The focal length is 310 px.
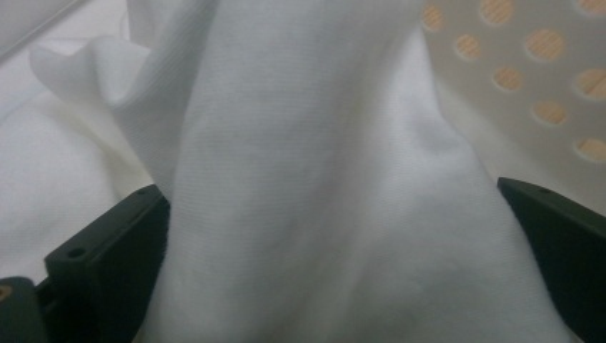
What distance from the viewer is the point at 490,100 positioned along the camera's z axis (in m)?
0.101

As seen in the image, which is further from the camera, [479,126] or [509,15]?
[479,126]

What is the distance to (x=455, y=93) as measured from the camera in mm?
111

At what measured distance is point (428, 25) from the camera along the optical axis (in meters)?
0.100

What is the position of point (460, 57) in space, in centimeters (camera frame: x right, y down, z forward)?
(5.1, -3.7, 9.9)

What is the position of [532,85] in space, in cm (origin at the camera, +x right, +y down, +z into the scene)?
(6.4, -2.4, 8.6)

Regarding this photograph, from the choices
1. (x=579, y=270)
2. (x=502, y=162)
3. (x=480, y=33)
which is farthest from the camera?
(x=502, y=162)

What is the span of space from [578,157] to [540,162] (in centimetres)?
1.2

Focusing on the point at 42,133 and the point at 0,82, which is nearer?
the point at 42,133

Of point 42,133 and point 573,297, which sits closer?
point 573,297

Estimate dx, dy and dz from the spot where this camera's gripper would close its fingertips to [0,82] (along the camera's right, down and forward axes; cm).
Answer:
(-13.4, -4.4, 1.3)

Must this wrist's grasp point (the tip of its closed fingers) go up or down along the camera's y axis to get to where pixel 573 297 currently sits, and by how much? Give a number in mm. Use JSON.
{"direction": "down", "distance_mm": 20}

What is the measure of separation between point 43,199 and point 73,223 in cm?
1.3

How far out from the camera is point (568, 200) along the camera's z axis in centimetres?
7.5

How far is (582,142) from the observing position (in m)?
0.086

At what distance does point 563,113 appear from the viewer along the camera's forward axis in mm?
85

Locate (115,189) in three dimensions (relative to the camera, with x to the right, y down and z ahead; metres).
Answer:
(-0.059, 0.006, 0.096)

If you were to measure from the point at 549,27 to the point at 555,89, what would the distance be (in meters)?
0.018

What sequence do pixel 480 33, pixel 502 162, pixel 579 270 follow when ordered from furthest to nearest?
pixel 502 162 → pixel 480 33 → pixel 579 270

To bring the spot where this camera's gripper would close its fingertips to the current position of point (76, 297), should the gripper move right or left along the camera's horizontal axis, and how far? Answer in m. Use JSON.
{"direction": "left", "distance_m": 0.051}

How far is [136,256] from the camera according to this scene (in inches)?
2.63

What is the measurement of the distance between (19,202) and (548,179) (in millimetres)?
167

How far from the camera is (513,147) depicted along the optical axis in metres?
0.106

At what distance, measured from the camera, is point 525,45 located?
8.0cm

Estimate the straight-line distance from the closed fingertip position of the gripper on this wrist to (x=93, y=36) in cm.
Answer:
12.0

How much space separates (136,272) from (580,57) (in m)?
0.113

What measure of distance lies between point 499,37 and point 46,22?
0.554 feet
